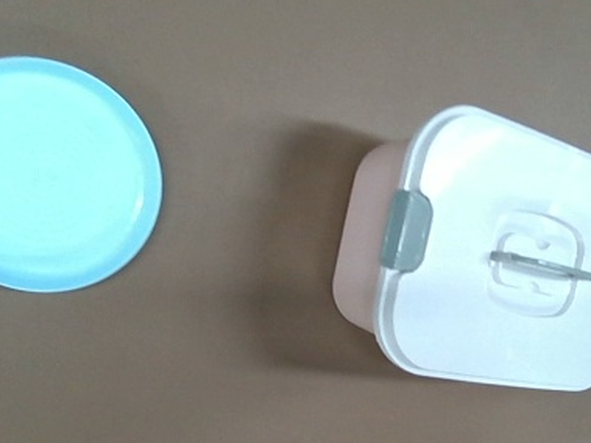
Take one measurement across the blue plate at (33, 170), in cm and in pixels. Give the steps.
Actual span: about 18.4 cm
Edges: (32, 58), (32, 290)
Span in pixels = 290 - 58 = 232 px
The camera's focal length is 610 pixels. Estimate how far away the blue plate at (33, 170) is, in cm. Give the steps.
Distance from the camera = focal length * actual span / span in pixels = 610 * 18.4 / 232 = 48.4 cm
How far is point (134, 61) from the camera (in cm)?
52.0
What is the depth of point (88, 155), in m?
0.51
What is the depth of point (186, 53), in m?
0.54
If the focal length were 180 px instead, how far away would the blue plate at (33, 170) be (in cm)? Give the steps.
Distance from the camera = focal length * actual span / span in pixels = 180 * 18.4 / 232 = 14.3 cm
